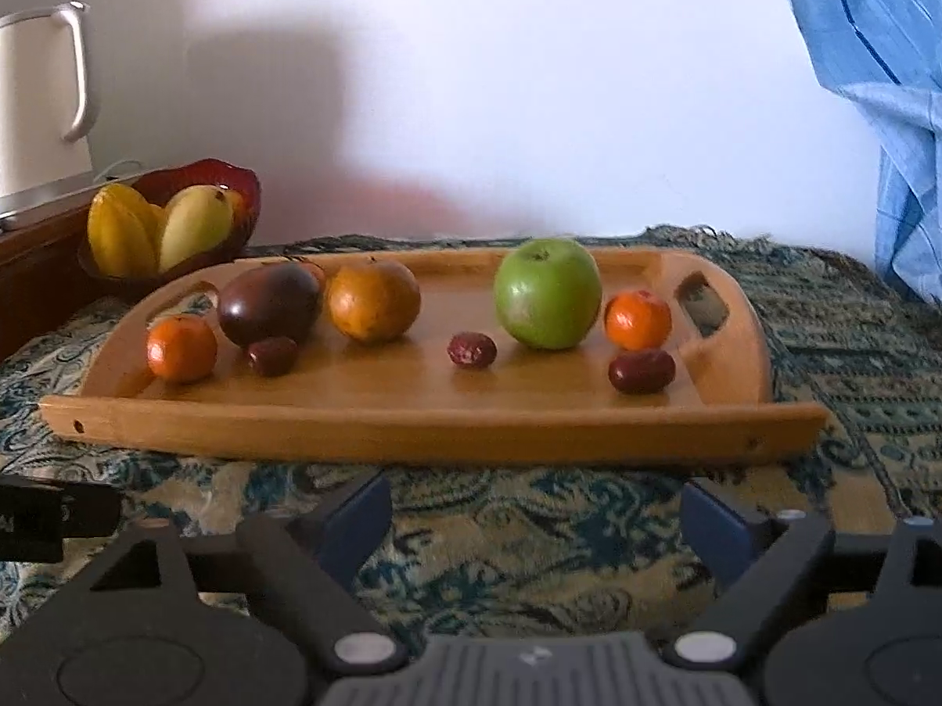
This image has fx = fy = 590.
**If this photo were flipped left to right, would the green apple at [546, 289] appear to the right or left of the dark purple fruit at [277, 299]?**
left

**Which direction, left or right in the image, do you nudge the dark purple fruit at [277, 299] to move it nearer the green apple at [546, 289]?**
right

